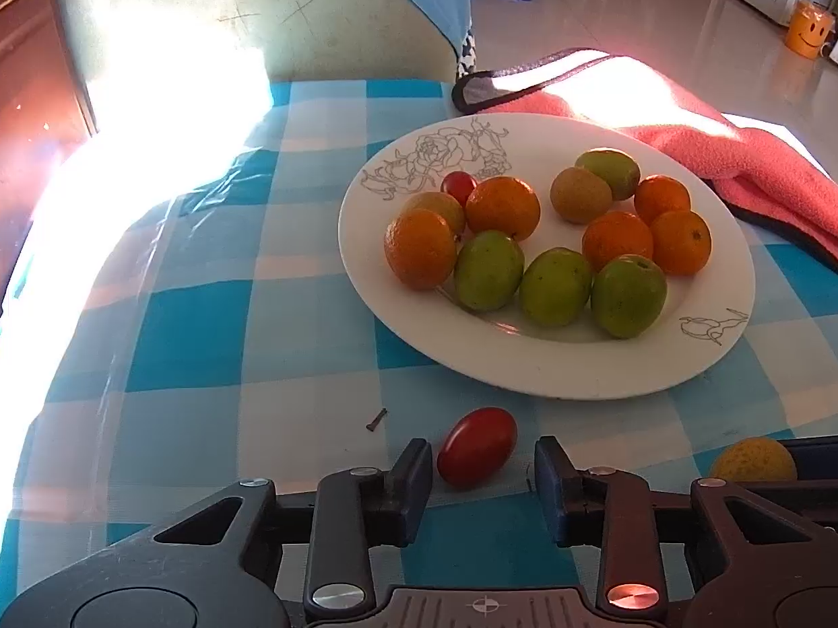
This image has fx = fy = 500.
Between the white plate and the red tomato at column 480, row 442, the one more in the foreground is the red tomato.
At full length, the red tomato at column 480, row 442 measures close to 3.1 cm.
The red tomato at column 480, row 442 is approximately 2.1 cm in width.
